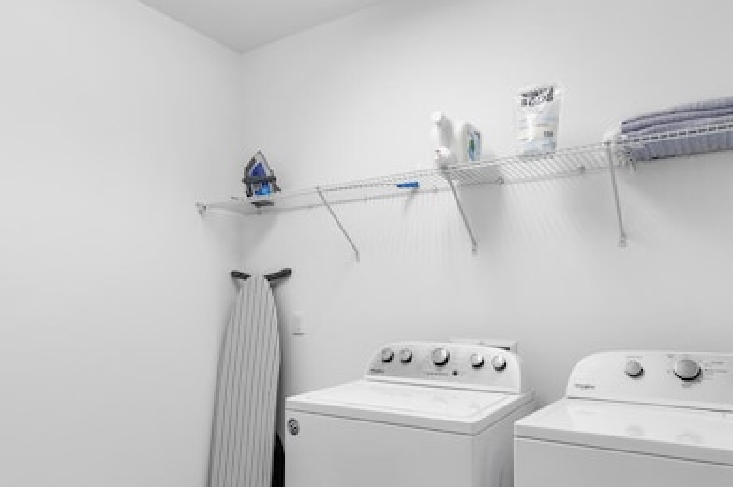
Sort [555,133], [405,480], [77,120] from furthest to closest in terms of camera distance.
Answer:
[77,120] → [555,133] → [405,480]

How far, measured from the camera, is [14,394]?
6.19ft

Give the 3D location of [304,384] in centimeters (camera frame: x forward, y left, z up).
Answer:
(252, 29, -68)

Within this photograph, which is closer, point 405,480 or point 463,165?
point 405,480

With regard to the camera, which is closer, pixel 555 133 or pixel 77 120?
pixel 555 133

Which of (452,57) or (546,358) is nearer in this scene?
(546,358)

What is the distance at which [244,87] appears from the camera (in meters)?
2.98

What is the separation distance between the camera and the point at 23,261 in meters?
1.97

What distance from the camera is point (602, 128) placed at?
1.92 metres

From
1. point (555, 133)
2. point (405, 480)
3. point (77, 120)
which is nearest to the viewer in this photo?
point (405, 480)

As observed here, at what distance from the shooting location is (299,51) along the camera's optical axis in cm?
277

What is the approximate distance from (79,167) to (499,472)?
1.92 meters

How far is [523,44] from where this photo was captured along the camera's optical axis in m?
2.11

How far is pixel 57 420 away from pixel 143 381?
0.38 metres

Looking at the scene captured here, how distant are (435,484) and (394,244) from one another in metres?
1.17

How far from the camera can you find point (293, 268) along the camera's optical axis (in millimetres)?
2636

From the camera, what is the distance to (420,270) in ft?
7.39

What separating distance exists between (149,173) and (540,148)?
1.66 metres

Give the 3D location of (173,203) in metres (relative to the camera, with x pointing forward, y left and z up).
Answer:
(2.54, 0.88, 0.17)

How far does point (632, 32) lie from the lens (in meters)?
1.91

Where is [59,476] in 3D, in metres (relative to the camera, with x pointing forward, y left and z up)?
(1.98, 1.16, -0.88)

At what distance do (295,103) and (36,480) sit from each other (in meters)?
1.95

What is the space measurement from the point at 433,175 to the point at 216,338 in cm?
134
